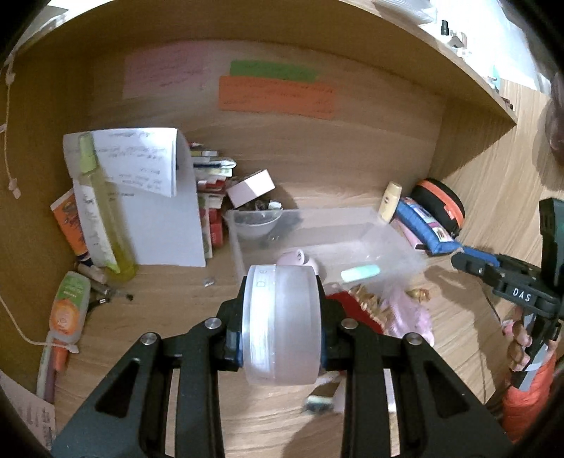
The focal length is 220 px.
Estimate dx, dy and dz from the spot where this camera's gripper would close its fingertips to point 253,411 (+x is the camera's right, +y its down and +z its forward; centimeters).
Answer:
(-2.8, 14.6, 2.6)

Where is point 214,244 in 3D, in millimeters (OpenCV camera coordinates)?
(-106, 24, 331)

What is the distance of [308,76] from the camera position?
303 mm

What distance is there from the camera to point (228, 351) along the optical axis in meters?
0.070

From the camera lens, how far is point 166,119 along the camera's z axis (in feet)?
0.951

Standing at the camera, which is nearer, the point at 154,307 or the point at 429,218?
the point at 154,307

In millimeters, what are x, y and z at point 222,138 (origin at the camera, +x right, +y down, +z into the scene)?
(-102, -154, 337)

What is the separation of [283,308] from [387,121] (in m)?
0.465

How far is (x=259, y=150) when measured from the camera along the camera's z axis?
1.199ft

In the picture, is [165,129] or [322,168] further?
[322,168]

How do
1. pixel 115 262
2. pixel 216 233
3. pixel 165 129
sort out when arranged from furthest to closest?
pixel 216 233
pixel 115 262
pixel 165 129

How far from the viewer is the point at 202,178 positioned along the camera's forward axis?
247mm

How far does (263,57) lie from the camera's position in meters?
0.270

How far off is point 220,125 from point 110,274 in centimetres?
29.8

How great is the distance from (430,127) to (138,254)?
2.203ft

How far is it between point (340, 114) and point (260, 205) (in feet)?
0.750

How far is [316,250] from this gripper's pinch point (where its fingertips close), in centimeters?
25.3

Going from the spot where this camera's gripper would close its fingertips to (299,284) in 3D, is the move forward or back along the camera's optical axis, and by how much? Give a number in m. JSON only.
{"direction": "back", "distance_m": 0.040}

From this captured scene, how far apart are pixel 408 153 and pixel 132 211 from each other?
0.566 metres

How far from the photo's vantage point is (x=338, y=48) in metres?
0.252

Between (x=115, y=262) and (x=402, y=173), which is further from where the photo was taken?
(x=402, y=173)

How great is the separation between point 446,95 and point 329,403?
2.033 ft

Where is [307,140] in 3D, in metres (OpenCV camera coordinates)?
(0.048, -0.163, 0.374)

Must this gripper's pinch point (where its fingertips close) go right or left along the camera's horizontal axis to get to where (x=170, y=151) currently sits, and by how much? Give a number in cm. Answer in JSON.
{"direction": "left", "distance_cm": 10.0}

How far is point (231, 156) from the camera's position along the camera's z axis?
0.360m

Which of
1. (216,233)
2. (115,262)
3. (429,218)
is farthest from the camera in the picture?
(429,218)

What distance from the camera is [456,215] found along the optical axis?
1.162 feet
